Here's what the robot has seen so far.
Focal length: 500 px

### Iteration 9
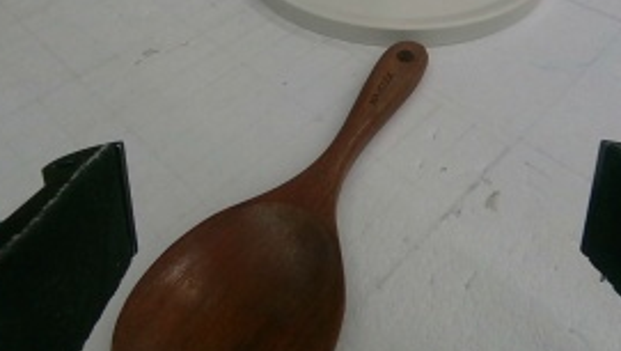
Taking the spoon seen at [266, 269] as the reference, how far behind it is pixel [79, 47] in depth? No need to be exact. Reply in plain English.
Behind the spoon seen at [266, 269], at a greater camera distance, sits pixel [79, 47], by 0.11 m.

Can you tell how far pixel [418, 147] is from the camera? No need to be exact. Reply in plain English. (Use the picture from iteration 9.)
Pixel [418, 147] sits 0.23 m from the camera.


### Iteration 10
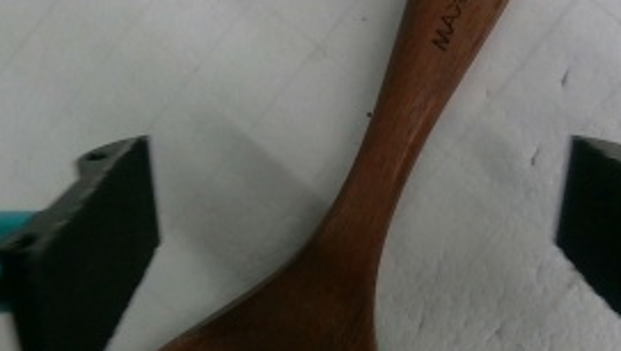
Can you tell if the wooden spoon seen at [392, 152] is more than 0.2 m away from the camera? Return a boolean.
False

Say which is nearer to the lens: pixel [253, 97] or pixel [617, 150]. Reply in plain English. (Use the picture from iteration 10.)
Comparing pixel [253, 97] with pixel [617, 150], the nearer to the camera is pixel [617, 150].

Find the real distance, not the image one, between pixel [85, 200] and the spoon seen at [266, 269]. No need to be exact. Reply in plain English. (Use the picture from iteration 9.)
Measured point to point, pixel [85, 200] and the spoon seen at [266, 269] are 0.10 m apart.


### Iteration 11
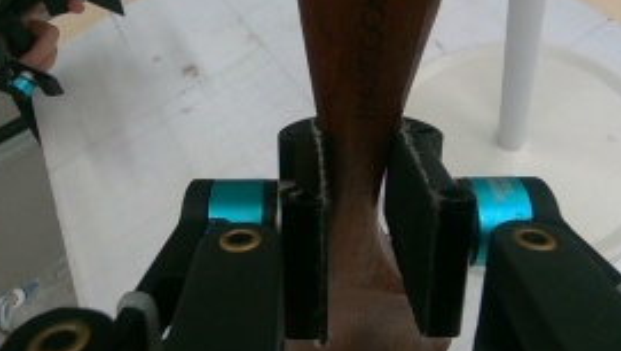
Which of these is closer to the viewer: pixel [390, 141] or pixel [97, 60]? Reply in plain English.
Between pixel [97, 60] and pixel [390, 141], the nearer to the camera turns out to be pixel [390, 141].


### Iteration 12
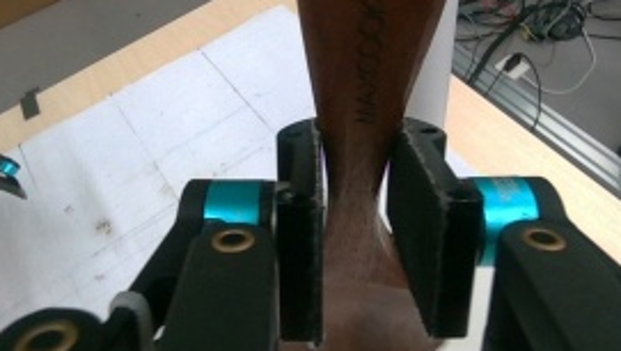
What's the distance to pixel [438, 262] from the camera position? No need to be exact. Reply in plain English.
The image puts pixel [438, 262] at a depth of 0.08 m.

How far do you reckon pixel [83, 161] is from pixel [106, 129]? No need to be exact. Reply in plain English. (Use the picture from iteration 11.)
The vector from pixel [83, 161] to pixel [106, 129] has a length of 0.04 m.

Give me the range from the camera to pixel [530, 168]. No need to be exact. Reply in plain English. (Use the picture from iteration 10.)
Pixel [530, 168] sits 0.11 m from the camera.

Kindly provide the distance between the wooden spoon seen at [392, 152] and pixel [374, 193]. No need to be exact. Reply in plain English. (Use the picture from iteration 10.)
The direct distance between the wooden spoon seen at [392, 152] and pixel [374, 193] works out to 0.01 m.

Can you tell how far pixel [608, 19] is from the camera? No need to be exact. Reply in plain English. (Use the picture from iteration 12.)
The distance between the lens and pixel [608, 19] is 1.42 m.

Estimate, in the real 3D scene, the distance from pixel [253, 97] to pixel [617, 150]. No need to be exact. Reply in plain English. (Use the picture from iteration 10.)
Pixel [253, 97] and pixel [617, 150] sit about 0.07 m from each other.

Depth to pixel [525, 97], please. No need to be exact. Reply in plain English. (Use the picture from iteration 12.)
Looking through the camera, pixel [525, 97] is about 1.30 m away.

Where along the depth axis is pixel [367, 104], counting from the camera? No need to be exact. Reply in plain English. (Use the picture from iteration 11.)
The camera sees pixel [367, 104] at a depth of 0.09 m.

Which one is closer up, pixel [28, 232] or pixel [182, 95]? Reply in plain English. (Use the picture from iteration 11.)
In the comparison between pixel [28, 232] and pixel [182, 95], the closer to the camera is pixel [182, 95].

